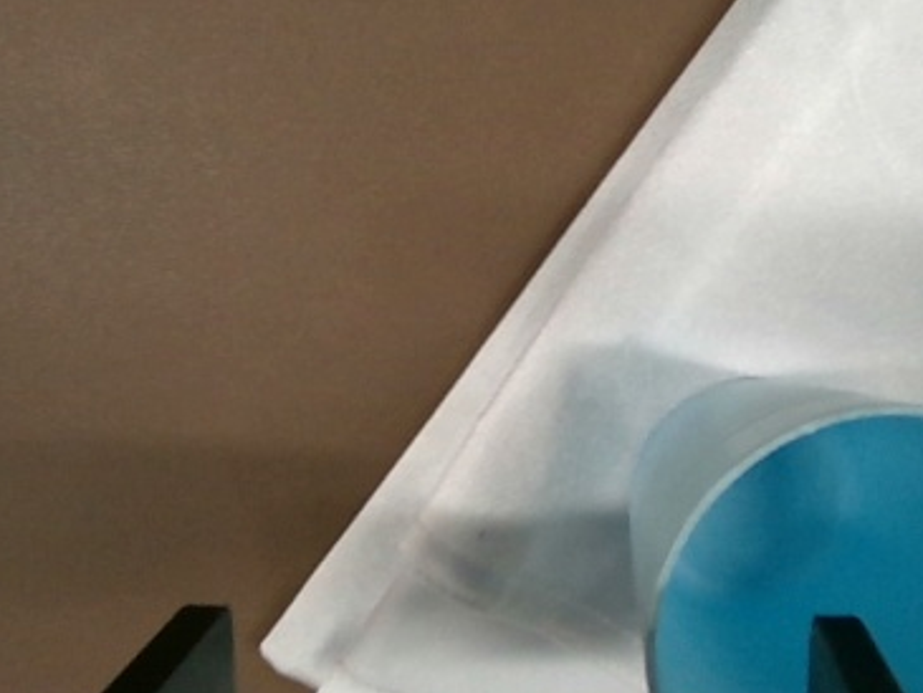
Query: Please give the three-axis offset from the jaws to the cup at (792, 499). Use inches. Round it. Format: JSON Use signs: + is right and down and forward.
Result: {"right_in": 2, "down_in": 0, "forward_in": 3}
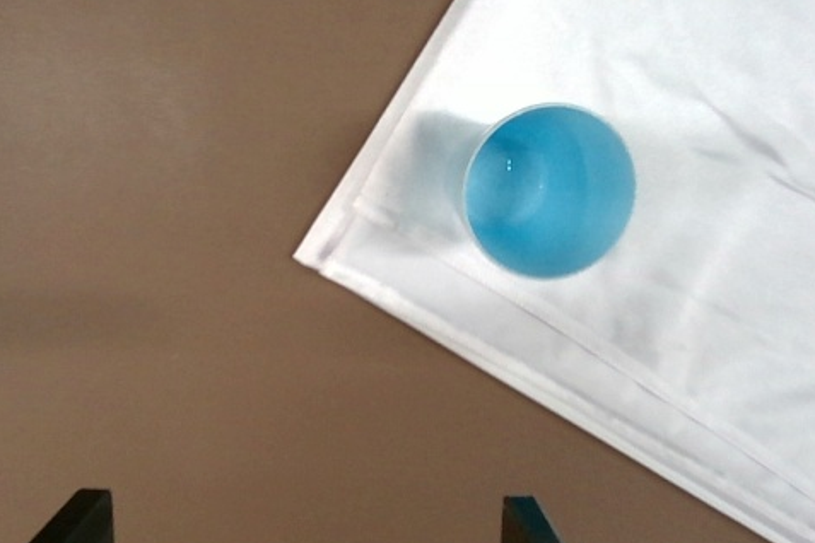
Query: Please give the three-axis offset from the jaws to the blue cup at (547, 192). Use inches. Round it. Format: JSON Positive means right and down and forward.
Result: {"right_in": 5, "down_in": -4, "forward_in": 8}
